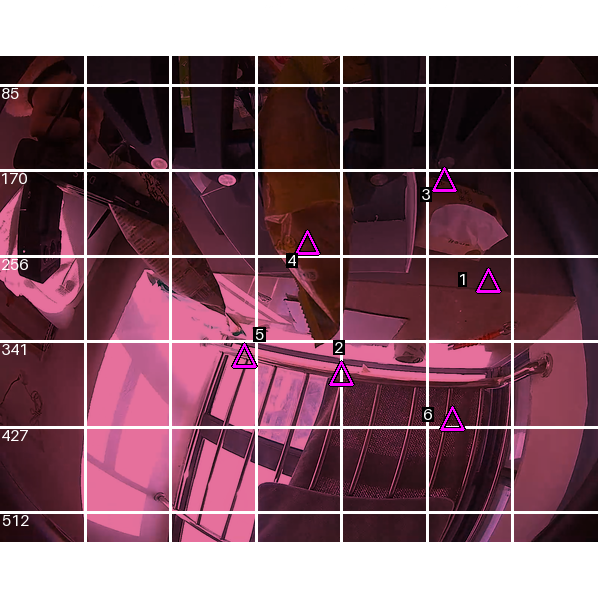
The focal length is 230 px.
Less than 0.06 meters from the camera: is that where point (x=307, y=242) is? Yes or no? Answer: No
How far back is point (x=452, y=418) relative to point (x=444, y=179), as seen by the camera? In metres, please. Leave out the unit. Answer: 0.247
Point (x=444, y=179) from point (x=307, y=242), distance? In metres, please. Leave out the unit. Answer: 0.337
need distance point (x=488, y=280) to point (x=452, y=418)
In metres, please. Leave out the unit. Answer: 0.526
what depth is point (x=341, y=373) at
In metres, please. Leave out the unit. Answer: 0.736
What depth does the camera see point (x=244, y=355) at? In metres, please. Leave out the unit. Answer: 0.865
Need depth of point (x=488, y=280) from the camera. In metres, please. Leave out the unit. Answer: 0.309
